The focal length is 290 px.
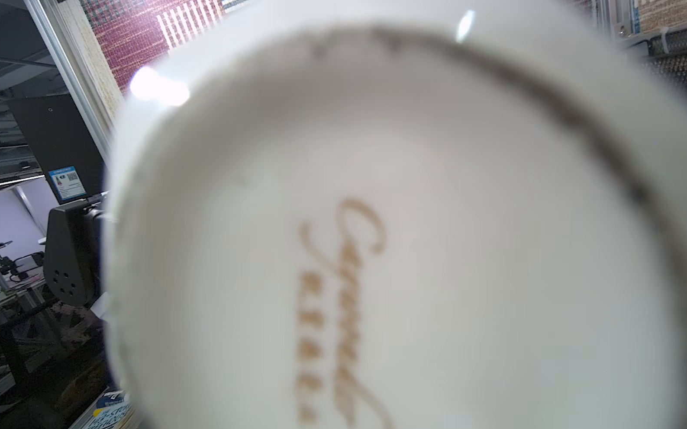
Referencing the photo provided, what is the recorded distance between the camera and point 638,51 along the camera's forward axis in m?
0.447

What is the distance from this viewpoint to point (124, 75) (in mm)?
627

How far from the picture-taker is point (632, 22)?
0.487m

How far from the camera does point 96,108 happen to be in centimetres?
63.7

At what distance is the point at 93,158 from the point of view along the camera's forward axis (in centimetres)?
74.8

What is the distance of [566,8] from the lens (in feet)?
1.712

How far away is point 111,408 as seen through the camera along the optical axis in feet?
2.283

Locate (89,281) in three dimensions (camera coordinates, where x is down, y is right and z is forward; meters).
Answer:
(0.072, -0.292, 0.354)

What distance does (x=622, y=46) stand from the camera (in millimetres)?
483

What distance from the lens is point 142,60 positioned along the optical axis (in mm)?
614
